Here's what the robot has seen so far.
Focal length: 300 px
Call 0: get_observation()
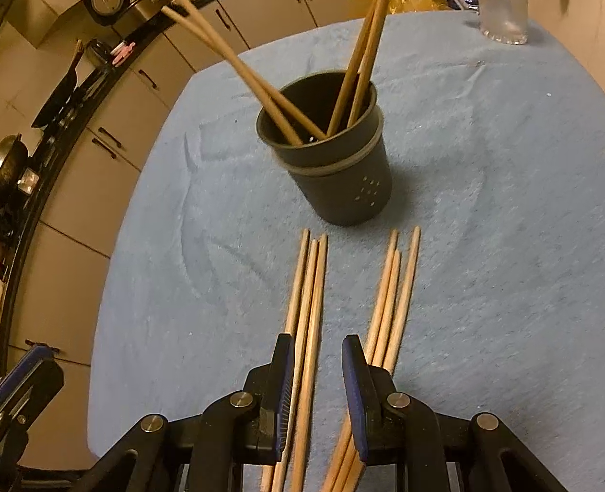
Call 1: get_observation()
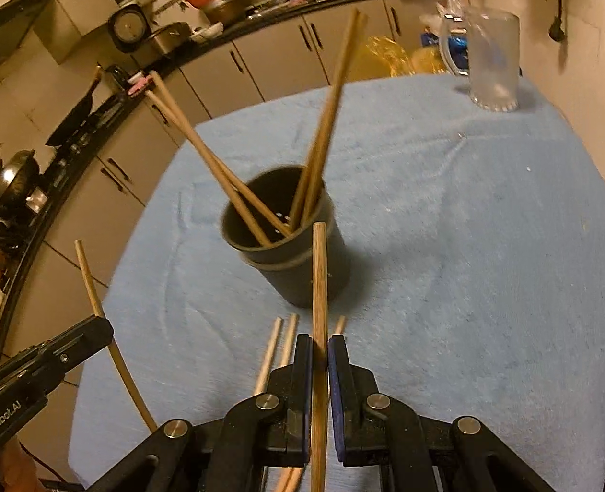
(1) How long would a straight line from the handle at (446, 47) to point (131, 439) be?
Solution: 25.8 inches
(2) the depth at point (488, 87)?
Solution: 12.4 inches
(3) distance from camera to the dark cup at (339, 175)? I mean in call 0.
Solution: 7.1 inches
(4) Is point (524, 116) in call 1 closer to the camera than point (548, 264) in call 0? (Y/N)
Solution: N
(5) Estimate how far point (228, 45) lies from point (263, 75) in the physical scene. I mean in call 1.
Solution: 9.8 inches
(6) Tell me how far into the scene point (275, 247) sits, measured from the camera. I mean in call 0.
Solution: 10.1 inches
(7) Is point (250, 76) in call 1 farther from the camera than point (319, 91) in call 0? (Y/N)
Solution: Y
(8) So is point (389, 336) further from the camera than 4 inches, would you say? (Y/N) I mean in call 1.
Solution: Y
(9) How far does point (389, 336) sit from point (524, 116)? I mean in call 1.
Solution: 14.7 inches
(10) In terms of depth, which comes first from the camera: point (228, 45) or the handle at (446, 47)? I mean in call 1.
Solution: the handle at (446, 47)
